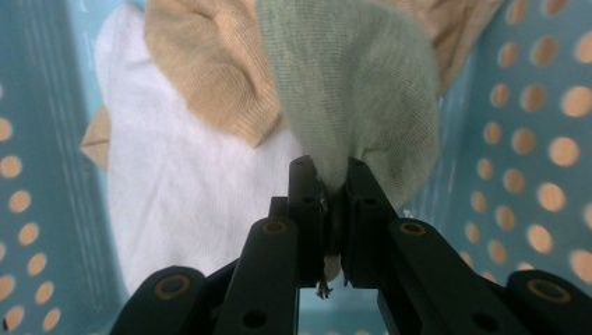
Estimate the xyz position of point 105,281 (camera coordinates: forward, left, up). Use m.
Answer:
(0.160, 0.101, -0.061)

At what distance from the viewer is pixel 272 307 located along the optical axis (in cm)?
5.0

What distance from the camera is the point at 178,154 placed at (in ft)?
0.39

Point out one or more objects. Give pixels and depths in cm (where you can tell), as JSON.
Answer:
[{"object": "green sock", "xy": [356, 90]}, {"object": "basket wall", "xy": [545, 140], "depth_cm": 10.0}, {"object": "tan sock", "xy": [201, 69], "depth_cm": 11.2}]

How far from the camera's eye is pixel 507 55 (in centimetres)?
11.6

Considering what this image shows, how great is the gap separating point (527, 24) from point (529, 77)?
0.064 feet

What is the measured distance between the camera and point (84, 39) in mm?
126

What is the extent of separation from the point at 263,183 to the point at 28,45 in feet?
0.36

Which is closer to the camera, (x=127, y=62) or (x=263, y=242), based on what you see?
(x=263, y=242)

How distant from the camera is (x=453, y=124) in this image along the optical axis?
0.14m

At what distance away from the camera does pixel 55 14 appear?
123 millimetres

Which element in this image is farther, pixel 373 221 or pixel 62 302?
pixel 62 302

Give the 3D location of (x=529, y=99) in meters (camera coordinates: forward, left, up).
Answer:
(0.106, -0.083, 0.024)

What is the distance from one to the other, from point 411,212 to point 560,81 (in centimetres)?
8.0

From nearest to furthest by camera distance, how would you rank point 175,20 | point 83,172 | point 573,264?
point 573,264
point 175,20
point 83,172

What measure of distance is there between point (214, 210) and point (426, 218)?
10.4 centimetres

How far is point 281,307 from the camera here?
5.0 cm

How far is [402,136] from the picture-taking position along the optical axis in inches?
3.59
